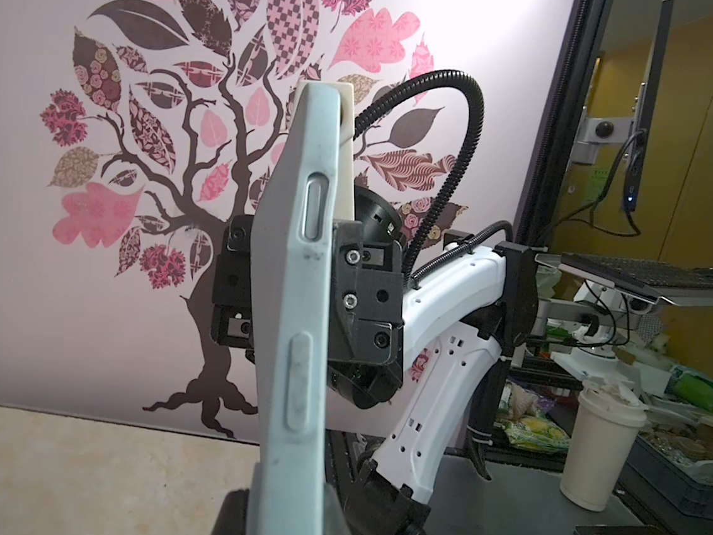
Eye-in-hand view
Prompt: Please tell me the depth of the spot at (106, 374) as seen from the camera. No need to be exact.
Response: About 76 cm.

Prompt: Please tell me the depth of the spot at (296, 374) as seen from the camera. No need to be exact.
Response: About 7 cm.

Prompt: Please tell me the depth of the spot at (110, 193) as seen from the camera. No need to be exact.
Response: About 71 cm.

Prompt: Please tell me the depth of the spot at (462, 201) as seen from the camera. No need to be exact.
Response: About 83 cm.

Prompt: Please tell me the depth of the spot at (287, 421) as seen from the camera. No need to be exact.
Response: About 7 cm.

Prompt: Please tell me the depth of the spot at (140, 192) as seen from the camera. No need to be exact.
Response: About 72 cm.

